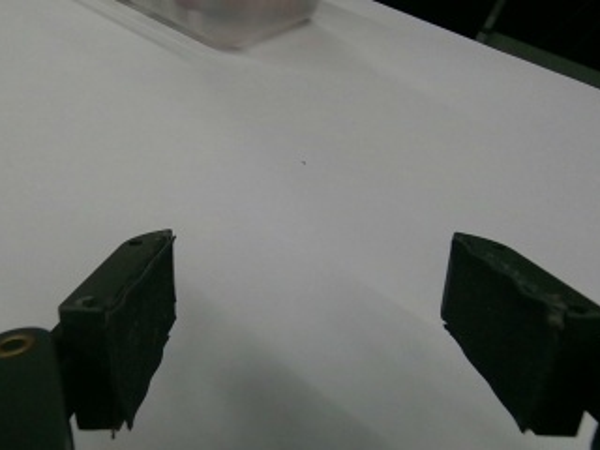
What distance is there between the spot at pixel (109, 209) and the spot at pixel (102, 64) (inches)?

I'd say 5in.

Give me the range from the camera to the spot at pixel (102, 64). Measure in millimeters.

Close to 236mm.

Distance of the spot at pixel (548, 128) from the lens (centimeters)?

It's 30cm away.

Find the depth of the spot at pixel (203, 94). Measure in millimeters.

Roughly 236mm from the viewpoint.

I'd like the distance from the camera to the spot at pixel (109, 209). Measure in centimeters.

It's 16cm away.

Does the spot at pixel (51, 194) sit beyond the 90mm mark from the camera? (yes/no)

Yes.

